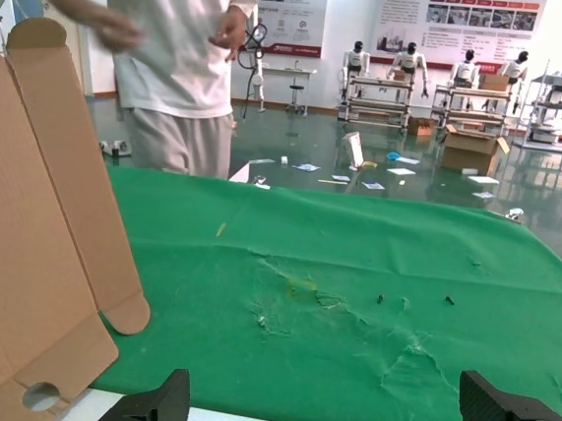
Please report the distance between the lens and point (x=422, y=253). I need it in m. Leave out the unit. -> 0.577
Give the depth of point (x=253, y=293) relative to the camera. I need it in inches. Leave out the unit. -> 18.3
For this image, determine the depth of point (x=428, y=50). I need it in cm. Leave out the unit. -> 541.3
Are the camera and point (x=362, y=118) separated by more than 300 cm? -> yes
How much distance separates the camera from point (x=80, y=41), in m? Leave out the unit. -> 5.622
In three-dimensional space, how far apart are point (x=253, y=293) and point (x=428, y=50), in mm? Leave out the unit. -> 5885
